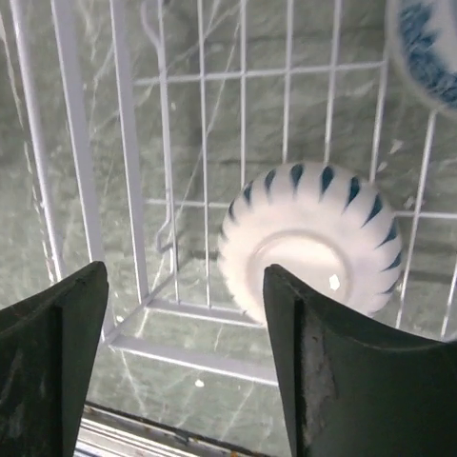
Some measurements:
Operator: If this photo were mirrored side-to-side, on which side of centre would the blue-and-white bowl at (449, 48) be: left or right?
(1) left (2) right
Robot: 1
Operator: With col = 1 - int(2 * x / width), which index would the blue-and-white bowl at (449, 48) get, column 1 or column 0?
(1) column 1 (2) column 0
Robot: 2
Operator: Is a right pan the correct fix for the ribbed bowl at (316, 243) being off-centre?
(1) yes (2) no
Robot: 1
